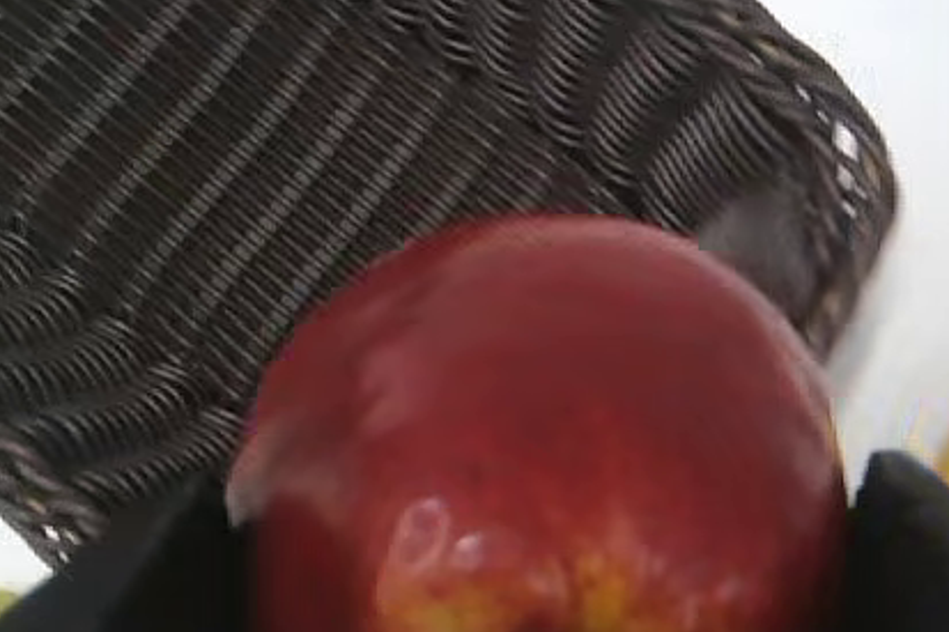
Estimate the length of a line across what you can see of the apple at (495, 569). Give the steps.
True size ≈ 5.6 cm
Opposite edges: (250, 597), (839, 532)
Apparent size = √((839 − 250)² + (597 − 532)²) = 593 px
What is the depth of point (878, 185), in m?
0.255
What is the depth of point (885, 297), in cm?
32.6
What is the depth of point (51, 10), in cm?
35.8
